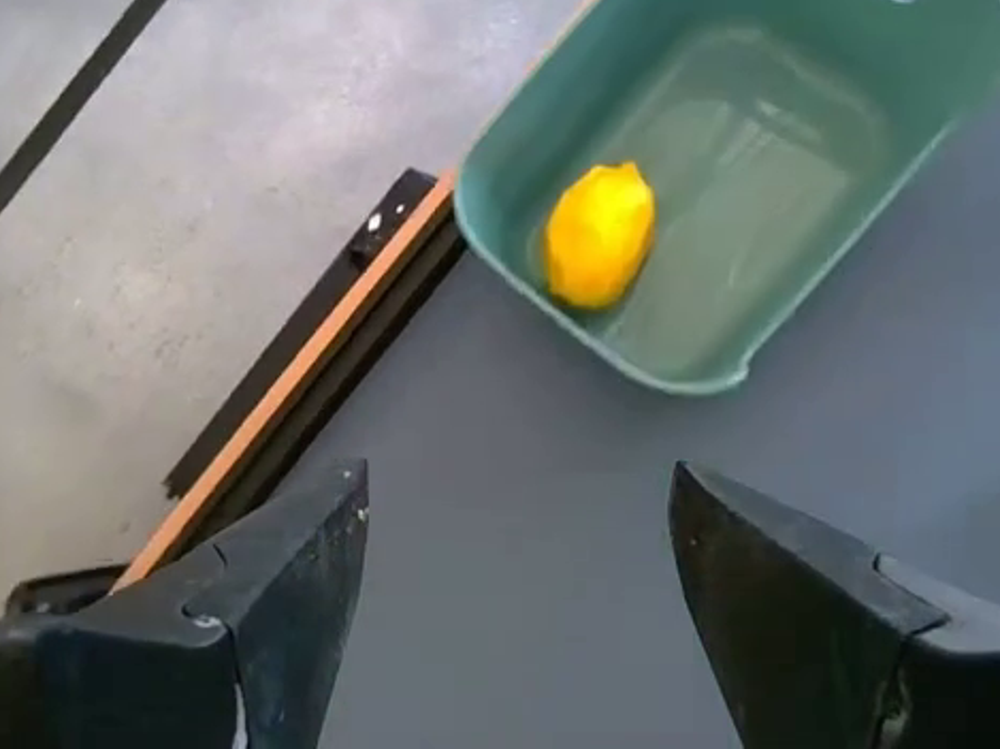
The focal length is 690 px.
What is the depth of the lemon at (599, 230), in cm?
30.9
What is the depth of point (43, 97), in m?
1.512
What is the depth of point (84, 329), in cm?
137.1
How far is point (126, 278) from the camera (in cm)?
137.3
